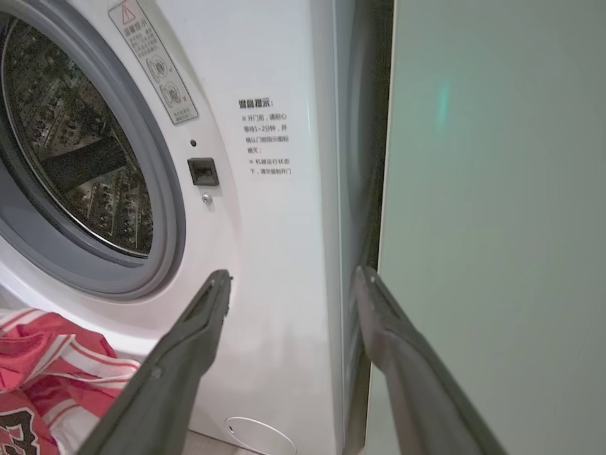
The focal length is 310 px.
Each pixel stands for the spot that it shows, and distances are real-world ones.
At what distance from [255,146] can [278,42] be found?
61mm

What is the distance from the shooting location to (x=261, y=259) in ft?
0.82

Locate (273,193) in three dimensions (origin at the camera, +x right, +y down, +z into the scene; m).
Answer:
(-0.021, -0.023, 0.213)

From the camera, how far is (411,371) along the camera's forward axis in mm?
71

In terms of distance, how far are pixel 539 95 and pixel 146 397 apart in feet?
0.66

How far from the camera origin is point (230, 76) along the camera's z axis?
0.18m

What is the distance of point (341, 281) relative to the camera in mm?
255

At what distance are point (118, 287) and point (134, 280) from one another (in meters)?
0.04

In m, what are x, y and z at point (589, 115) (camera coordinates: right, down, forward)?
(0.141, -0.055, 0.151)

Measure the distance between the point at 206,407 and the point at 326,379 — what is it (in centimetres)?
23.3

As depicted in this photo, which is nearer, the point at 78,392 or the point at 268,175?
the point at 268,175

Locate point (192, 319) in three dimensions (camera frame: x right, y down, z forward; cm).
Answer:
(-3.0, 2.5, 8.2)

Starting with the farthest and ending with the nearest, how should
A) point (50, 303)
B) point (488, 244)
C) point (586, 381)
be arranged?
point (50, 303), point (586, 381), point (488, 244)

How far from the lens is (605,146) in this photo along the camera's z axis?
0.511 ft

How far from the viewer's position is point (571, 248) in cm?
18.7

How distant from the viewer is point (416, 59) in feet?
0.52

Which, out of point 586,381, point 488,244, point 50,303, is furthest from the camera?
point 50,303

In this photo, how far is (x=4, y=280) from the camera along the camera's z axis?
1.386ft

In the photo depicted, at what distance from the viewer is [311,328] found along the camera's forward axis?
277mm

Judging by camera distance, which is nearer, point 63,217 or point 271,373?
point 271,373

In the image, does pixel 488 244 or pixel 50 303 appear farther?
pixel 50 303

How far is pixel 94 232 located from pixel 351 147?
17.51 inches

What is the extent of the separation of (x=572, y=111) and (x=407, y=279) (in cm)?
13.5
